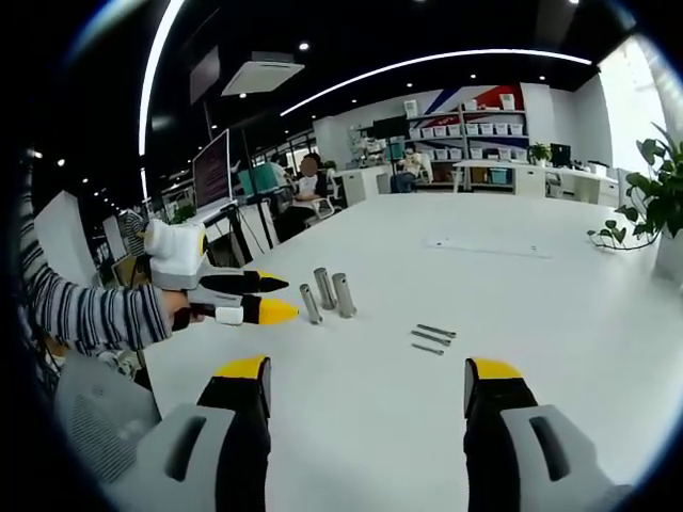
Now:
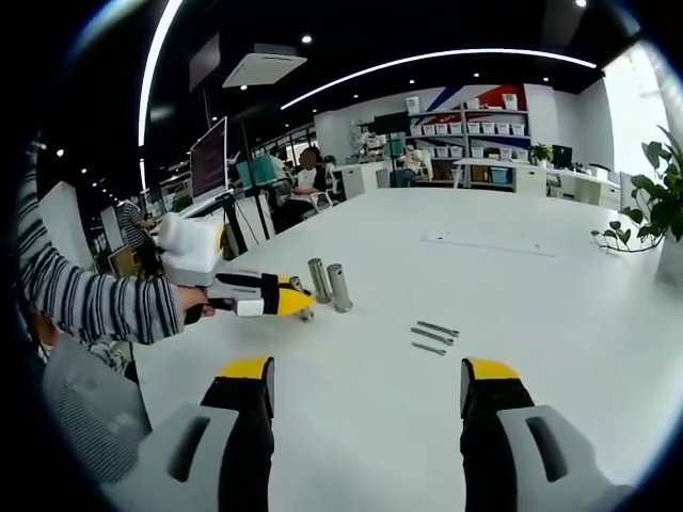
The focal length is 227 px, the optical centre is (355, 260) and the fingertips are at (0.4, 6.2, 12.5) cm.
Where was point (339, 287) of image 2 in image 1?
[344, 294]
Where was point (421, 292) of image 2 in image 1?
[420, 297]
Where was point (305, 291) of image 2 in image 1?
[311, 298]
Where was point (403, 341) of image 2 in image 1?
[404, 344]
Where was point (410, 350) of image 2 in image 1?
[411, 352]
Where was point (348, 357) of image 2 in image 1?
[352, 360]
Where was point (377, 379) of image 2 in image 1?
[379, 378]
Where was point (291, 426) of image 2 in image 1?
[292, 428]
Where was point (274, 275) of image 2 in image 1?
[285, 282]
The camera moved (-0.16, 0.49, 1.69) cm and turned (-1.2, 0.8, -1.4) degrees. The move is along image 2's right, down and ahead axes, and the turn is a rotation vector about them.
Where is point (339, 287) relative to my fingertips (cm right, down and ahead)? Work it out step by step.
Same point in image 1: (344, 294)
Lens distortion: small
Without the rotation = (344, 294) rotated by (1.2, -0.8, 1.4) degrees = (340, 289)
Shift in y = 289 - 287 = 2 px, too small to triangulate
Estimated depth ≈ 28.7 cm
Right of the camera = (x - centre x) * depth / focal length = (339 - 355) * 28.7 / 227 = -2.0 cm
Down from the camera = (y - centre y) * depth / focal length = (287 - 260) * 28.7 / 227 = 3.4 cm
From the fingertips = (right, down, depth) - fingertips = (-2.0, 3.4, 28.7) - (0.4, 6.2, 12.5) = (-2.4, -2.8, 16.2) cm
Would the fingertips close on that exact spot? no
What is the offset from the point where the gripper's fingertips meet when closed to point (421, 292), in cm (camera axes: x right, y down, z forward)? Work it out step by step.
Same point in image 1: (420, 297)
Lens distortion: small
Without the rotation = (420, 297) rotated by (1.2, -0.8, 1.4) degrees = (416, 294)
Shift in x = 416 - 421 = -5 px, too small to triangulate
Estimated depth ≈ 31.0 cm
Right of the camera ≈ 9.3 cm
Down from the camera ≈ 4.5 cm
From the fingertips = (right, down, depth) - fingertips = (9.3, 4.5, 31.0) - (0.4, 6.2, 12.5) = (8.9, -1.7, 18.5) cm
Would the fingertips close on that exact spot? no
